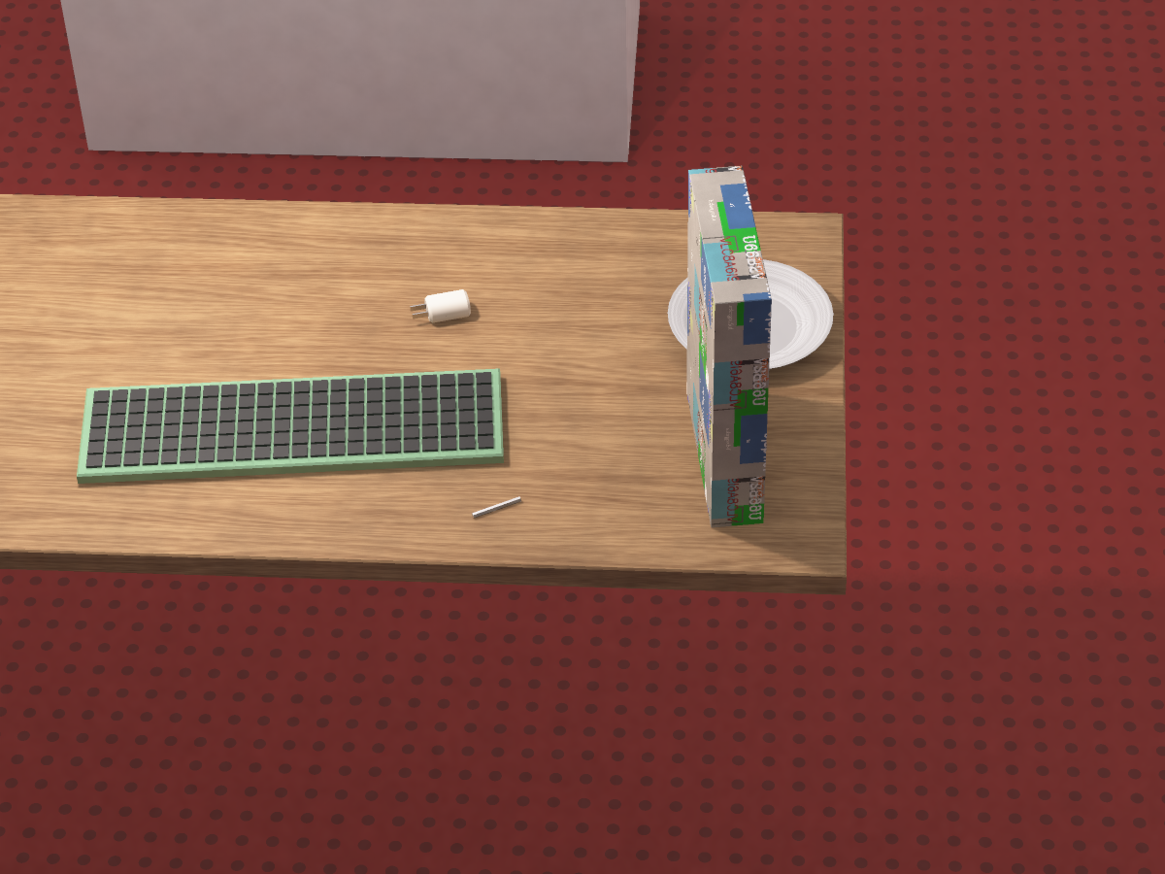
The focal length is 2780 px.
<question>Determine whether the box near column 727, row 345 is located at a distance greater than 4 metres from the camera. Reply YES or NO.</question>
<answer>NO</answer>
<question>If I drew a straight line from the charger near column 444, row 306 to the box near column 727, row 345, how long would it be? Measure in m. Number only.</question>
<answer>0.48</answer>
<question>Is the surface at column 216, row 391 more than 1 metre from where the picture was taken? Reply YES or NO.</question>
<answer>YES</answer>
